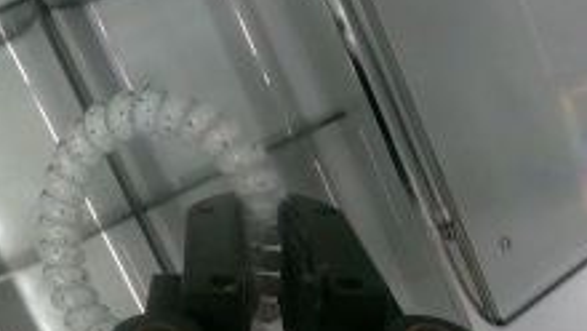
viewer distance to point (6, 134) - 16 cm
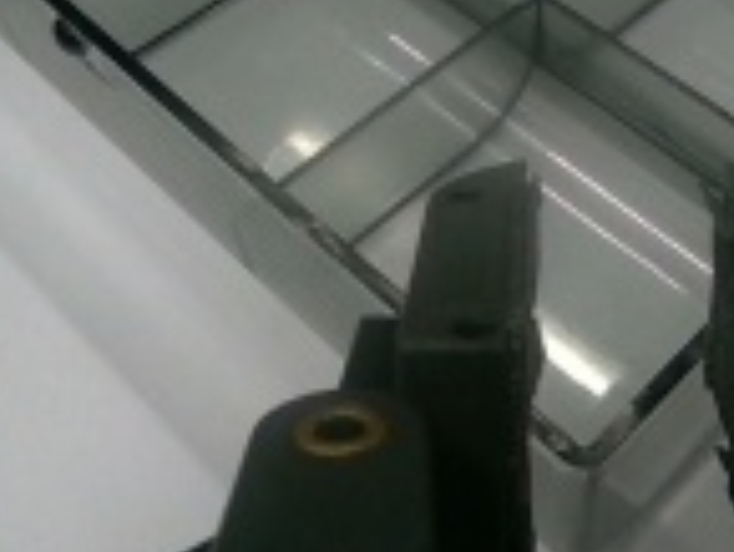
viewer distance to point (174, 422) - 16 cm
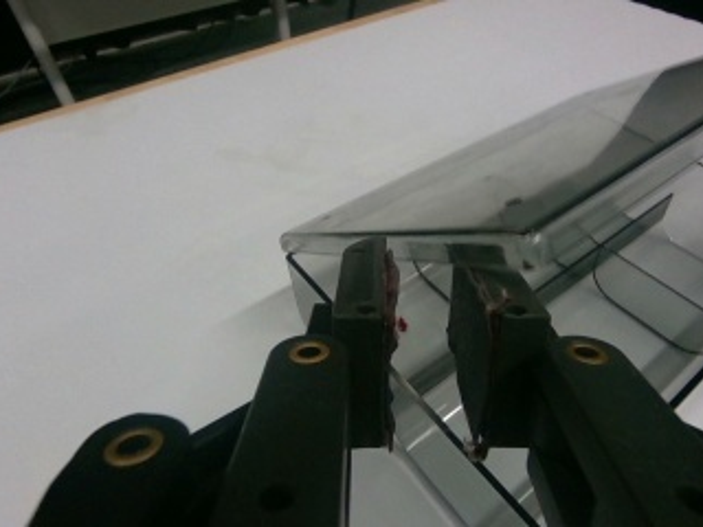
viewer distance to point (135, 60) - 185 cm
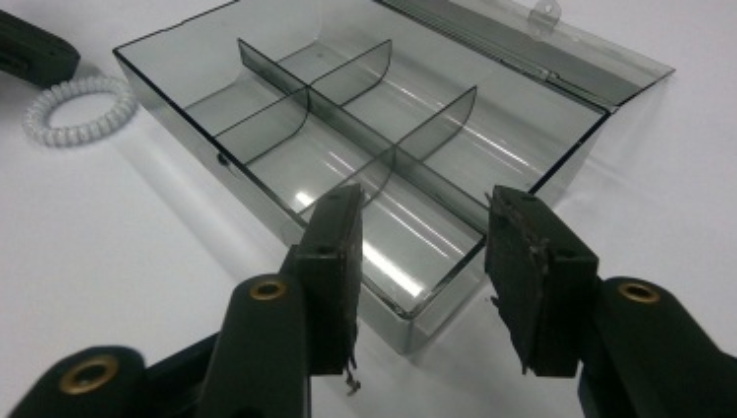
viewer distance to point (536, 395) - 14 cm
